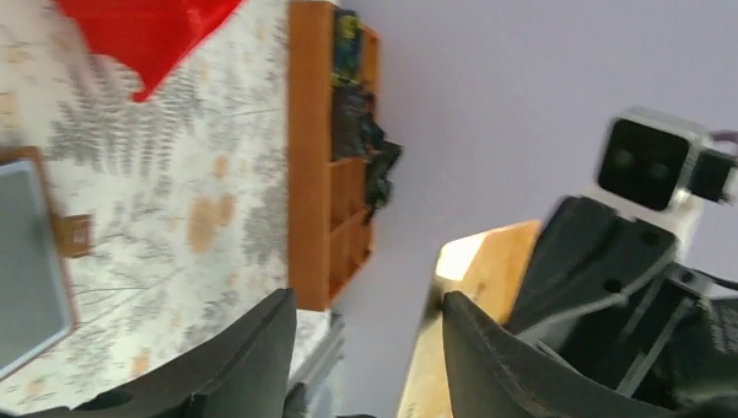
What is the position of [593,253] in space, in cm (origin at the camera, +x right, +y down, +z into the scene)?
(10.1, 2.0, 23.5)

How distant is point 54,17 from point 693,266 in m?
0.82

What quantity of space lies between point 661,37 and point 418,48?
0.34 metres

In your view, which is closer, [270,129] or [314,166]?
[270,129]

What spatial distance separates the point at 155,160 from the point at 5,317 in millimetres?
151

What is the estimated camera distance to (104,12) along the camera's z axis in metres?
0.27

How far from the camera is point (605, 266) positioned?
22.8 centimetres

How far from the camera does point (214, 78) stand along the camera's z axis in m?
0.44

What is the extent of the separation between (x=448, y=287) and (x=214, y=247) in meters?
0.34

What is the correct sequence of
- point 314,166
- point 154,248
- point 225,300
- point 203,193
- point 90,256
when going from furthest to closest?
point 314,166, point 225,300, point 203,193, point 154,248, point 90,256

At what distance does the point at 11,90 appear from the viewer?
25.2 cm

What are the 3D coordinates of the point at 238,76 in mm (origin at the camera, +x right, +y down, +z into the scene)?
(-116, -117, 478)

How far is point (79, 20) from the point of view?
28.5 centimetres

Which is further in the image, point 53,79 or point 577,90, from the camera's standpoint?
point 577,90

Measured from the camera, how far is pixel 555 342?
0.715 ft

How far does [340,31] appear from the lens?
57.2 cm

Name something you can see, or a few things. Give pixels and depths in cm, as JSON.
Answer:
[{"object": "gold card", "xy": [480, 268], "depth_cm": 15.5}]

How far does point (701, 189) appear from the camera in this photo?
0.25m
